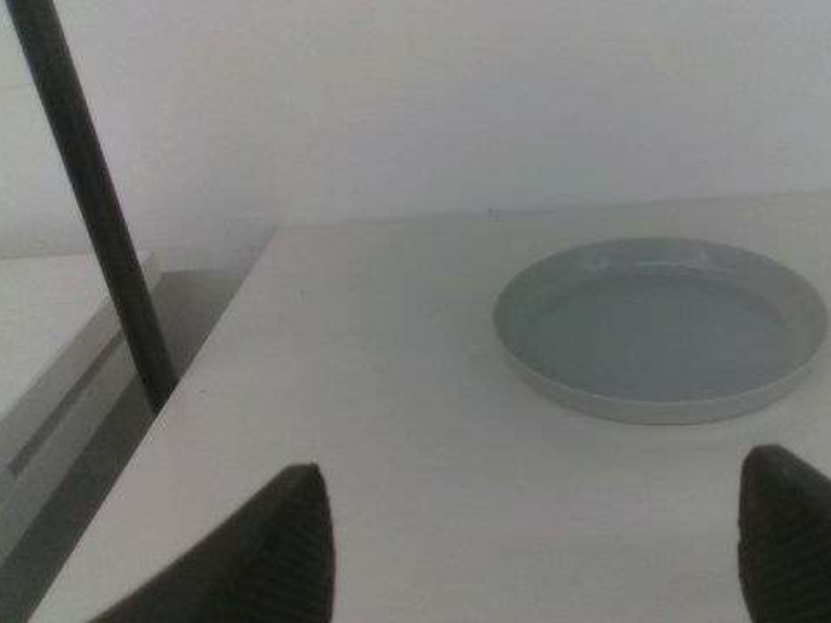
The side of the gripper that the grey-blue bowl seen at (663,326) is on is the right.
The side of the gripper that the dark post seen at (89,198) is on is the left.
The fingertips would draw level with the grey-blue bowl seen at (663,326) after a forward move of 32.5 cm.
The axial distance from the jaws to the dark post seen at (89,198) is 29.2 cm.
